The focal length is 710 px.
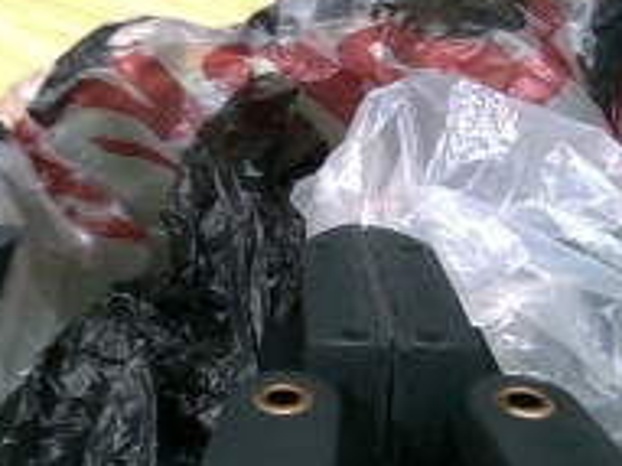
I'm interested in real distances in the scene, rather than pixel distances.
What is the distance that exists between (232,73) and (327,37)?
0.030 m

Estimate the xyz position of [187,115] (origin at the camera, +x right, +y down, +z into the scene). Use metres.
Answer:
(-0.036, -0.034, 0.208)

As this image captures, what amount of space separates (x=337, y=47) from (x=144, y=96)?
0.058m

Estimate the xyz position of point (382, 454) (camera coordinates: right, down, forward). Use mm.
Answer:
(8, 25, 80)

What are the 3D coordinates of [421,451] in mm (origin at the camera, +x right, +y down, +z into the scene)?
(12, 25, 80)

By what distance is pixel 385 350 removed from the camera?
79mm

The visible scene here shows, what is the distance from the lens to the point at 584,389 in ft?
0.439

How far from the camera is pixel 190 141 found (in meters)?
0.207

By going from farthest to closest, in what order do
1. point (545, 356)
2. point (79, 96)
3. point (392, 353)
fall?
point (79, 96) → point (545, 356) → point (392, 353)

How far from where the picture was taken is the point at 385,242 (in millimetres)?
116

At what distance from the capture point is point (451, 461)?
7.7 cm

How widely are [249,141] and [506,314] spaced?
0.316 ft

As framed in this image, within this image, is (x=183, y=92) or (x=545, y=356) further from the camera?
(x=183, y=92)

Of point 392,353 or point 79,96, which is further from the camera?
point 79,96

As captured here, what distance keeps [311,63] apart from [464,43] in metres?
0.045

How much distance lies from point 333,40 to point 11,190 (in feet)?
0.328

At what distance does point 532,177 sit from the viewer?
17.2 centimetres

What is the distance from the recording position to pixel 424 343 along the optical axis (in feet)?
0.259

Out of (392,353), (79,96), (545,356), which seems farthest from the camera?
(79,96)

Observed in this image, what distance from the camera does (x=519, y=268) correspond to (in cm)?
15.1

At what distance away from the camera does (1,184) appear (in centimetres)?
16.7
